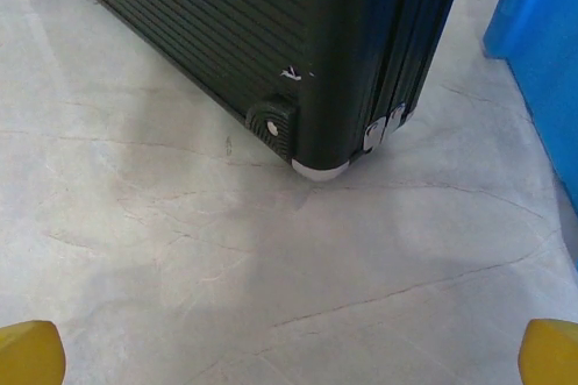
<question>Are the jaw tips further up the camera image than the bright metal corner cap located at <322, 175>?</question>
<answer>no</answer>
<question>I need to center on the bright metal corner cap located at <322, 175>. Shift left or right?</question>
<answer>right</answer>
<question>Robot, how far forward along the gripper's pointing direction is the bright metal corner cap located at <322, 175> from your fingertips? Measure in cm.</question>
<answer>8.4 centimeters</answer>
